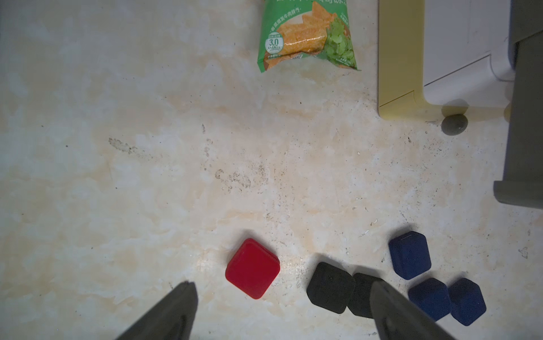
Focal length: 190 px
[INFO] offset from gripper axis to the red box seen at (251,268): 3.3 cm to the left and 11.5 cm down
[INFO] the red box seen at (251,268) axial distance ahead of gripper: 10.6 cm
